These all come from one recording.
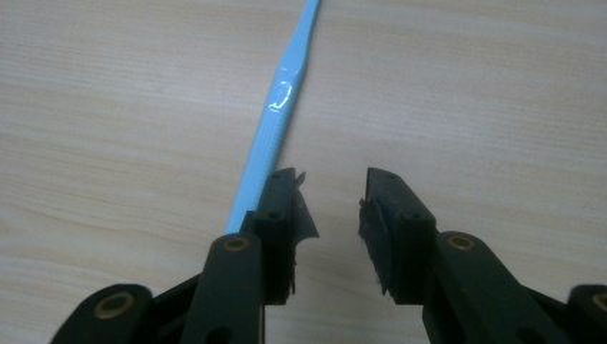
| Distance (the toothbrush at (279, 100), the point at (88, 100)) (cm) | 10 |
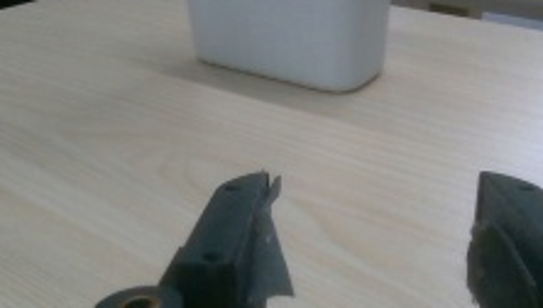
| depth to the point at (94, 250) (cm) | 23 |
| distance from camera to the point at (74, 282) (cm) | 22 |
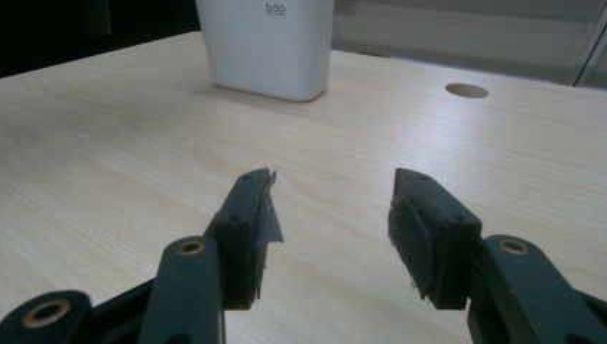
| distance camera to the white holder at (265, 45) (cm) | 33 |
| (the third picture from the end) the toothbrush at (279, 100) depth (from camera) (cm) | 14 |
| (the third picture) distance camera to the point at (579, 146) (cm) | 28 |
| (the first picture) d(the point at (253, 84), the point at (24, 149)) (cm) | 12 |
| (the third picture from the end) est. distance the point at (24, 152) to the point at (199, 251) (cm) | 11 |
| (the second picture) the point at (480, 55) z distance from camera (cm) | 42 |
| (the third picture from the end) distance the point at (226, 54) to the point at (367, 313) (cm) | 14 |
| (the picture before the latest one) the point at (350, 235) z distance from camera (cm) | 23 |
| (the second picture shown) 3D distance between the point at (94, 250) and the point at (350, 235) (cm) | 11 |
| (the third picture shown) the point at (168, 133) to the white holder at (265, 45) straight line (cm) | 13 |
